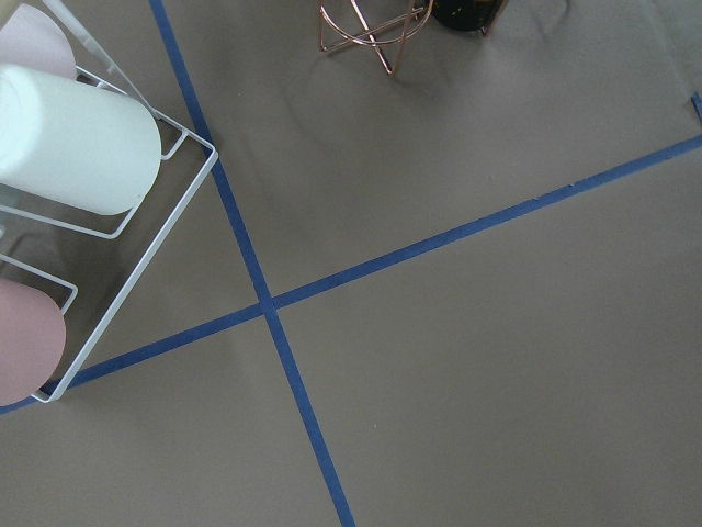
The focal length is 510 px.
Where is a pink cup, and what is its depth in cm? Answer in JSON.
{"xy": [33, 326], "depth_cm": 30.8}
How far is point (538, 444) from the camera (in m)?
0.398
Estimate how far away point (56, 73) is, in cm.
30.9
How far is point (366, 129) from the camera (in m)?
0.419
